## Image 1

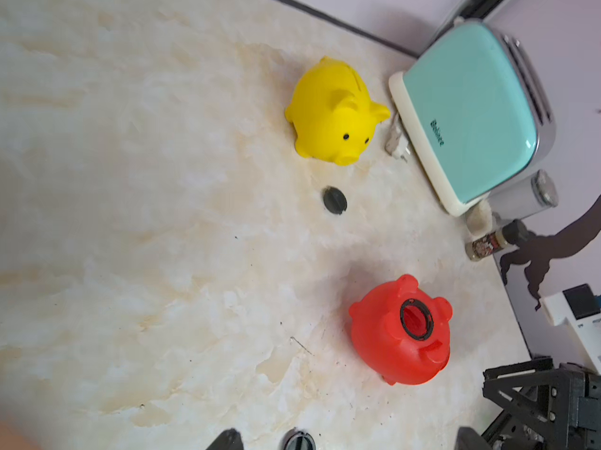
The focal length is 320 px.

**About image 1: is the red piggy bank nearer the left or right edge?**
Right.

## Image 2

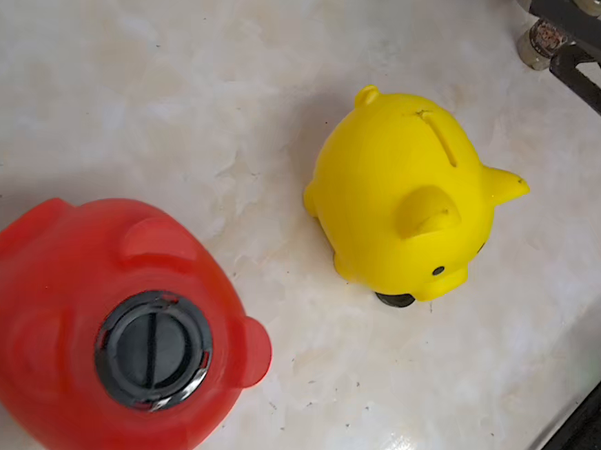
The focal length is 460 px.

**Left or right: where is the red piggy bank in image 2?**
Left.

